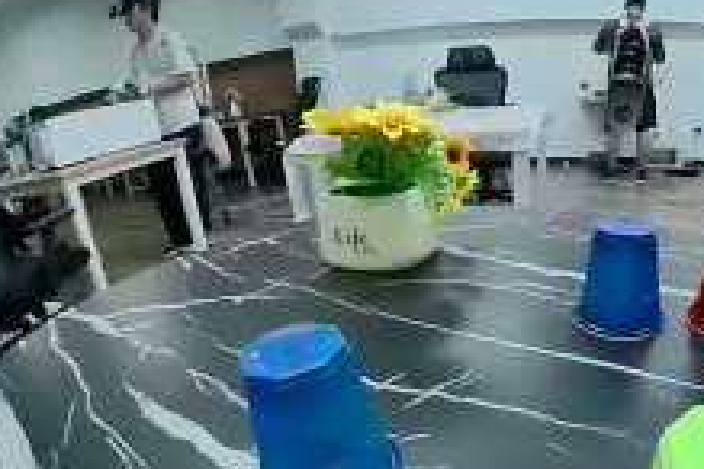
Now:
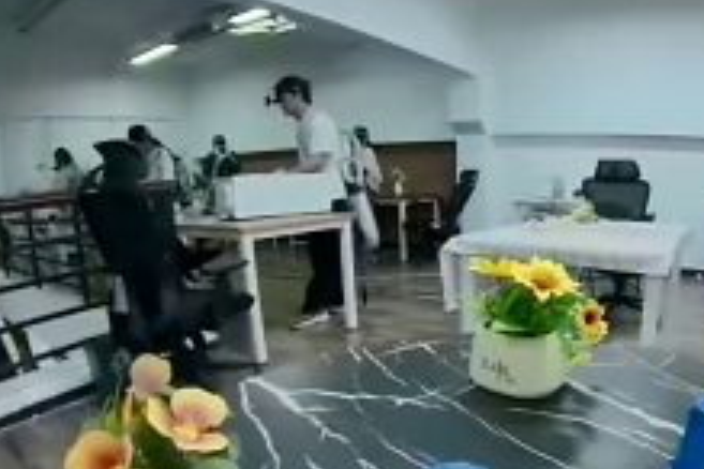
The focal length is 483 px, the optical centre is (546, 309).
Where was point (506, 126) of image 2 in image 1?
[345, 26]
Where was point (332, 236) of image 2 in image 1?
[166, 167]
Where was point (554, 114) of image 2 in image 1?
[396, 7]
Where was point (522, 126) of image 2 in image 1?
[363, 24]
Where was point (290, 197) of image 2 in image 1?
[114, 133]
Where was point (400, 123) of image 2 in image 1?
[229, 38]
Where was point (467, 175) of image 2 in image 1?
[309, 83]
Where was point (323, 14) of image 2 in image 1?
out of view
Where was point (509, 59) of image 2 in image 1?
out of view
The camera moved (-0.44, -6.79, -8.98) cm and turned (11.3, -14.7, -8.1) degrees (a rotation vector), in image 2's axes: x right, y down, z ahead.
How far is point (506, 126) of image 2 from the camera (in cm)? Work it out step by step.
Match in image 1: (345, 26)
Lens distortion: too large to triangulate
Depth ≈ 533.2 cm
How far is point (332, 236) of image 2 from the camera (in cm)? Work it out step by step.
Match in image 1: (166, 167)
Lens distortion: too large to triangulate
Depth ≈ 313.9 cm
